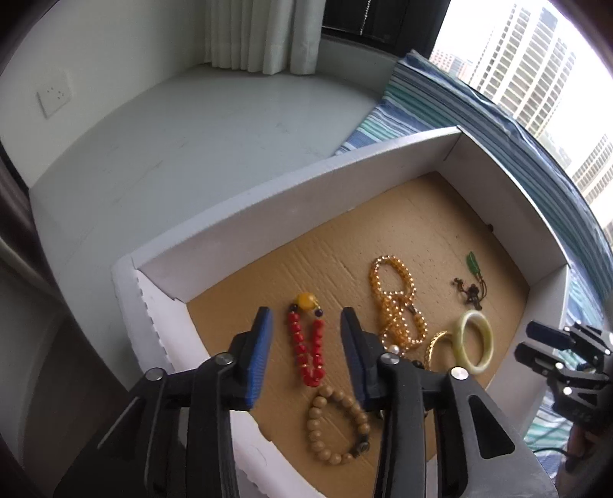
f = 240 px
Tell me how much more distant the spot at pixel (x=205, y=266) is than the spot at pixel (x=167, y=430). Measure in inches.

about 5.2 inches

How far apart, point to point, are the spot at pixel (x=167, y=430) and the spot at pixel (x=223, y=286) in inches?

about 6.9 inches

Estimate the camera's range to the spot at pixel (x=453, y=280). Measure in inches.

about 10.2 inches

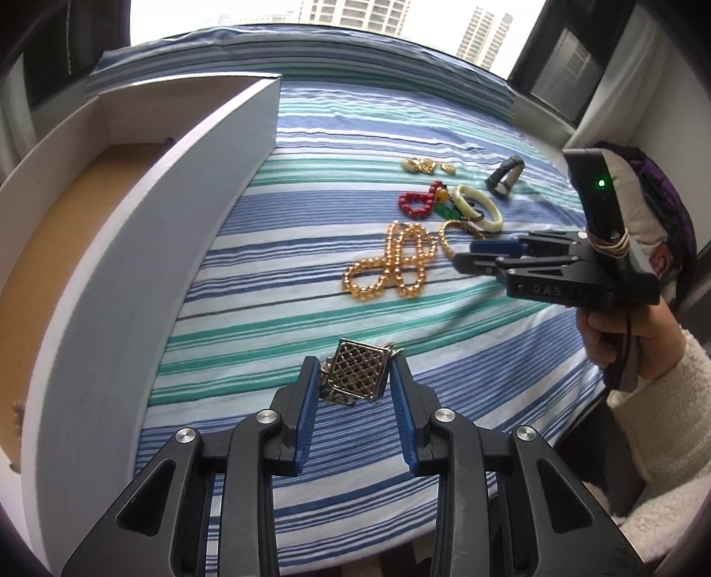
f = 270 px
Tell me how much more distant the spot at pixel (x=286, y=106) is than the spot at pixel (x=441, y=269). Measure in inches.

about 5.0 inches

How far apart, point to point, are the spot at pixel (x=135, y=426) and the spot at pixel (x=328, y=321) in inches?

about 6.4 inches

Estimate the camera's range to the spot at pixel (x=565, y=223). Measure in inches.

about 15.4 inches

